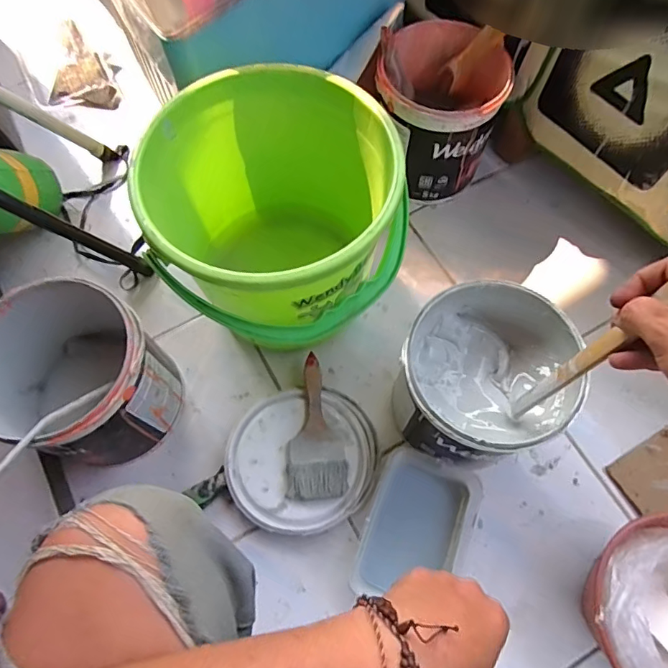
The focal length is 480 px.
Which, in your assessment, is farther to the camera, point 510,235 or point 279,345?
point 510,235

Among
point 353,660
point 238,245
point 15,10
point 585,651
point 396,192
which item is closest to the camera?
point 353,660

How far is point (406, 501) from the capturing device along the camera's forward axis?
58.0cm

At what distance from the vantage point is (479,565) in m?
0.58

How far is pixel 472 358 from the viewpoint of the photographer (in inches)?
22.16

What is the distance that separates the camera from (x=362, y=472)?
1.960 feet

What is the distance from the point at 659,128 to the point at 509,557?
0.55m

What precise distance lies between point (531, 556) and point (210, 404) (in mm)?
445

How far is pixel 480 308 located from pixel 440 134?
0.26m

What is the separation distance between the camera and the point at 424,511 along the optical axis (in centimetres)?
57.8

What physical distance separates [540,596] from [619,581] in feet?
0.35

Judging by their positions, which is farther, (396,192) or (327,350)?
(327,350)

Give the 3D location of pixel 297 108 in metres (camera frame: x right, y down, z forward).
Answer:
(-0.047, -0.291, 0.623)

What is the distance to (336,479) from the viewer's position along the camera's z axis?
575 millimetres

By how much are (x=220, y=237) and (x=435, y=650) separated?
0.59 metres

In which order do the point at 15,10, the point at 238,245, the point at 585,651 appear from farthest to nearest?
the point at 15,10, the point at 238,245, the point at 585,651

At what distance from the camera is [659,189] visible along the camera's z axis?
618mm

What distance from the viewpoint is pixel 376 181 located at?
0.57m

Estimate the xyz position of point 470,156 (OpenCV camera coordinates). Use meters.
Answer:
(0.200, -0.259, 0.706)

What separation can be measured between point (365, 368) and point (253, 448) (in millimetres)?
186

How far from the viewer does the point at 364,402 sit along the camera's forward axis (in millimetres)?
649

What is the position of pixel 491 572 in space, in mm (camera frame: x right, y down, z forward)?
(187, 283, 572)

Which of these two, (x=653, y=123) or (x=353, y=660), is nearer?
(x=353, y=660)
